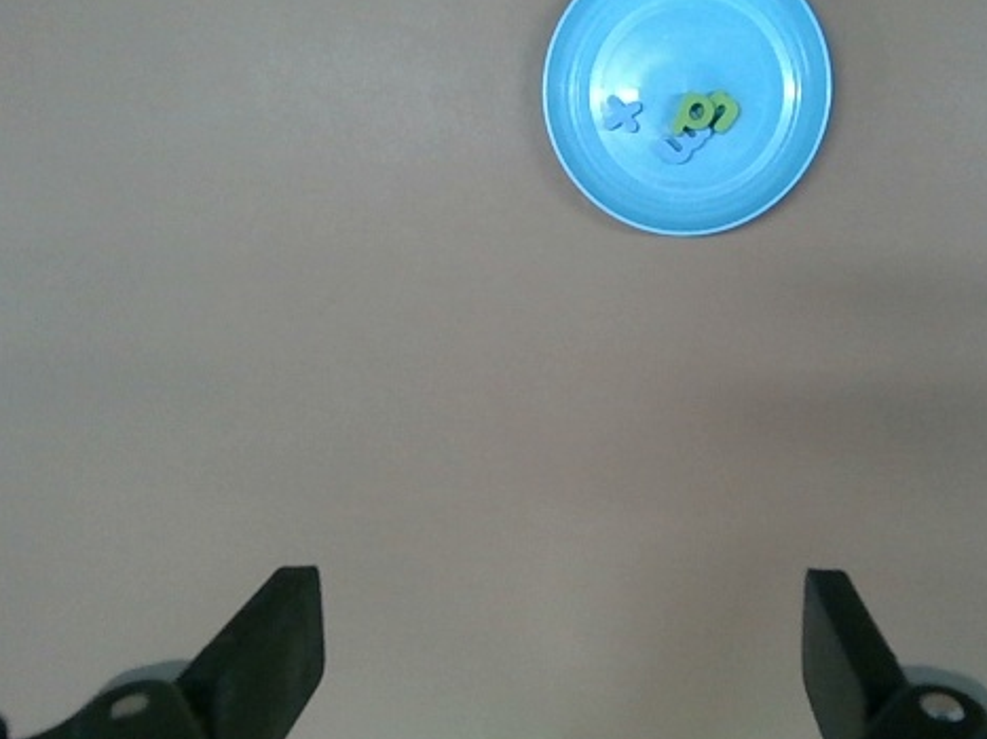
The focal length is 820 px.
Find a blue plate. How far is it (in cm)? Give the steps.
Pixel: (687, 34)
Opposite edges: (544, 88), (831, 88)
Size in the image = 831 - 544 = 287 px
Physical size ≈ 19.9 cm
Distance from the camera = focal length · physical size / size in the image = 820 · 19.9 / 287 = 56.9 cm
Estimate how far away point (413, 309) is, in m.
0.63
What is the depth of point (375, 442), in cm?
64.8
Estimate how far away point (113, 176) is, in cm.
62.5
